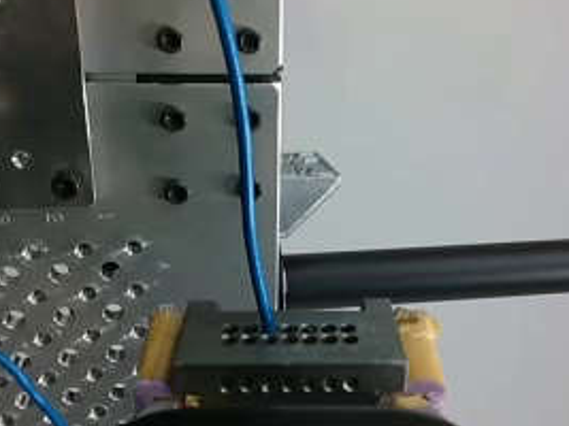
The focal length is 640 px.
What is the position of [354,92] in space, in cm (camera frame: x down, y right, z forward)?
(-5.7, 3.4, 30.9)

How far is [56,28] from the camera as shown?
0.23 m

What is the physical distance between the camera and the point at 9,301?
0.27m

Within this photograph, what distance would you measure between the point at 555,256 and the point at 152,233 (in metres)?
0.22

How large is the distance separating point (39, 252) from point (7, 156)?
0.139ft

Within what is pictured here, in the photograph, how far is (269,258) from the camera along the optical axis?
0.925 feet

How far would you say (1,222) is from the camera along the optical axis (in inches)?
10.08

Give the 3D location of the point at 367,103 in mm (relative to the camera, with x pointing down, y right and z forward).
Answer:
(-53, 40, 311)

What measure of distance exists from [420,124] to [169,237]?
136 mm

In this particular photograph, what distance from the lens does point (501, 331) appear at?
1.231ft

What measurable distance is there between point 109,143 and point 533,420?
0.31 meters

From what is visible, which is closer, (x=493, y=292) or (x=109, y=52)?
(x=109, y=52)

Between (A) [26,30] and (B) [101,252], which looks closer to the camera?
(A) [26,30]

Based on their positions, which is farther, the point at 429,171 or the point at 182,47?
the point at 429,171

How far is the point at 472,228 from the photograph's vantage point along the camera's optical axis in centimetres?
34.2

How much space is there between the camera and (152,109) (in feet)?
0.83

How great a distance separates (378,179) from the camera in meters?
0.32
